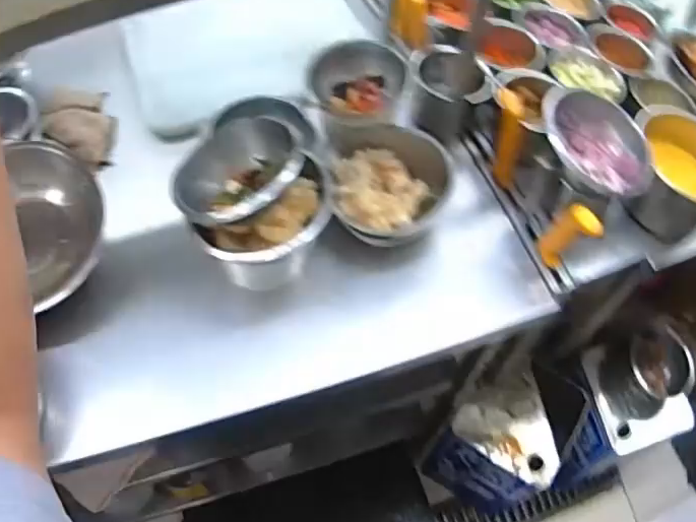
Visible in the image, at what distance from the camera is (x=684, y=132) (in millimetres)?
843

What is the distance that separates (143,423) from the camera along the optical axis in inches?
29.01

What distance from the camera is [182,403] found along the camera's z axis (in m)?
0.754

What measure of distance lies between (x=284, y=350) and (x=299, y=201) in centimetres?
20.9

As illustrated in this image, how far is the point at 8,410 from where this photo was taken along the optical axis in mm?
276

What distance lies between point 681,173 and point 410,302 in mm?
462

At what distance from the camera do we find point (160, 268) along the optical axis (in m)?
0.778

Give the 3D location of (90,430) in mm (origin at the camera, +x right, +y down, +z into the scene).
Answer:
(-321, 210, 715)

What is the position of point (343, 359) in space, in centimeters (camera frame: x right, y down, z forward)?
(-0.5, 12.7, 80.4)

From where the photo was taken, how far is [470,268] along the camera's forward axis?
0.880 meters

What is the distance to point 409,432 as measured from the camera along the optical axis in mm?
1433

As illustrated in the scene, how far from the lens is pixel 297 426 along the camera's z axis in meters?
1.244

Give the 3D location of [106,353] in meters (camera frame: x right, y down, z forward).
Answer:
(-0.304, 0.115, 0.745)

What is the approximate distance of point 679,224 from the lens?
870 millimetres
